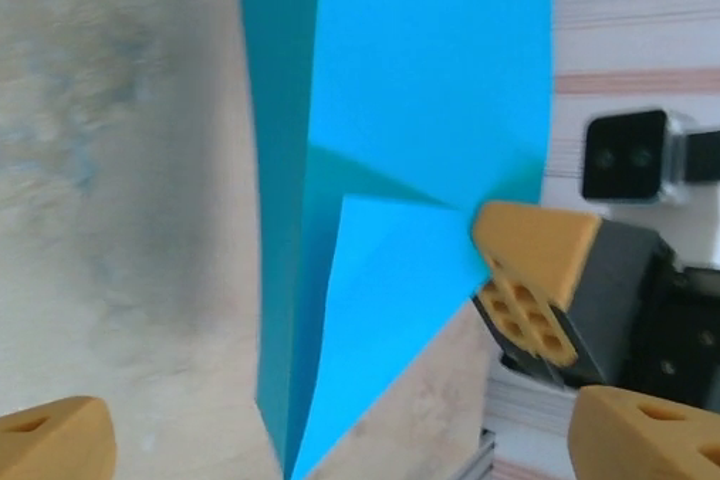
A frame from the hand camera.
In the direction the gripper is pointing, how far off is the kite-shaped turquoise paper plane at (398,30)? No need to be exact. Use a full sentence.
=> For the fingertips to be even with the kite-shaped turquoise paper plane at (398,30), the arm must advance 5in.
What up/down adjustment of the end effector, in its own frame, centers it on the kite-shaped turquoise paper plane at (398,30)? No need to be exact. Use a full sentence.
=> In the gripper frame, the vertical correction needed to align with the kite-shaped turquoise paper plane at (398,30) is 2in up.
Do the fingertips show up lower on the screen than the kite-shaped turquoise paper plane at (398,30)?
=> Yes.
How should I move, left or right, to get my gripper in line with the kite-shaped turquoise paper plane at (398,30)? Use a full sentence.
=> Horizontally, the kite-shaped turquoise paper plane at (398,30) is offset from the gripper to the right.
